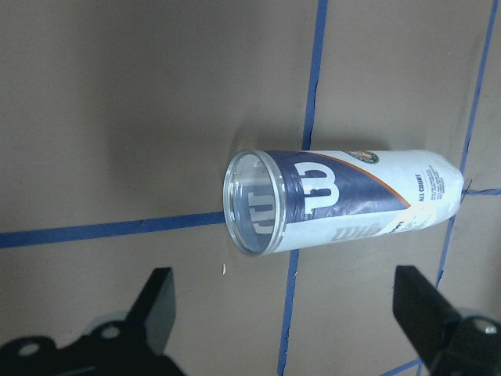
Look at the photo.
The tube is at a depth of 24.8 cm.
The tube is roughly 6.5 cm across.
